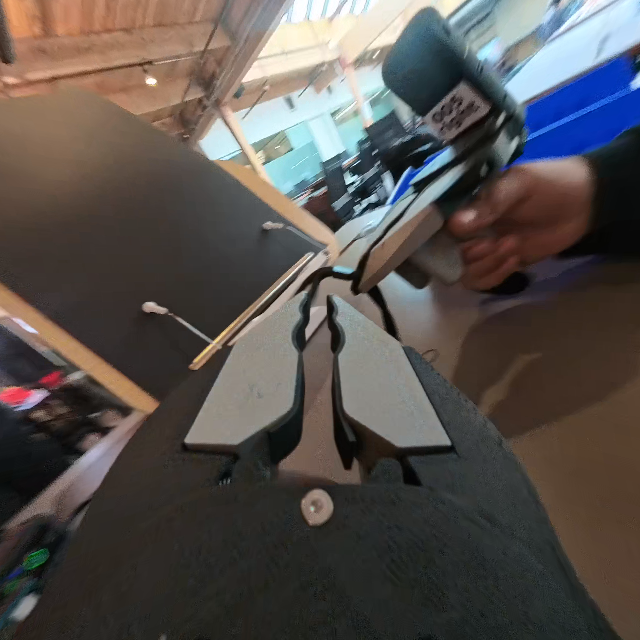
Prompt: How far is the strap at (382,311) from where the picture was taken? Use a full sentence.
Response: The strap at (382,311) is at a depth of 20.6 cm.

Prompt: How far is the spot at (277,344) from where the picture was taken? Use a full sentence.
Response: The spot at (277,344) is at a depth of 9.5 cm.

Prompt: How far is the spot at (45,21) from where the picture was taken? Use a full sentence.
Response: The spot at (45,21) is at a depth of 272.1 cm.

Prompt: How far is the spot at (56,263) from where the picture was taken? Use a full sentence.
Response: The spot at (56,263) is at a depth of 24.2 cm.

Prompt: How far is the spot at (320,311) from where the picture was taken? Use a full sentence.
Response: The spot at (320,311) is at a depth of 44.2 cm.

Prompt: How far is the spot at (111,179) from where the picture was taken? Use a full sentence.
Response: The spot at (111,179) is at a depth of 31.9 cm.

